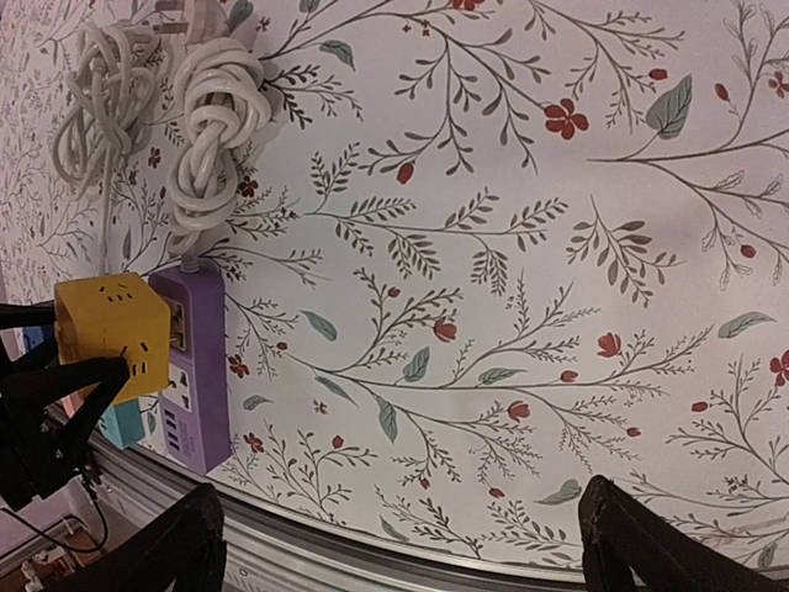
<question>Does the purple power strip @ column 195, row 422 lie left or right of the jaws?
A: right
B: left</question>
<answer>B</answer>
<question>The purple power strip — how far ahead of the fingertips along the approach axis?
A: 96mm
B: 145mm</question>
<answer>B</answer>
<question>From the wrist camera, does the yellow cube adapter show up left or right of the gripper?
A: left
B: right</question>
<answer>A</answer>
<question>Approach-axis distance from fingertips to the yellow cube adapter, please.
A: 104mm
B: 63mm
C: 23mm
D: 38mm</question>
<answer>A</answer>
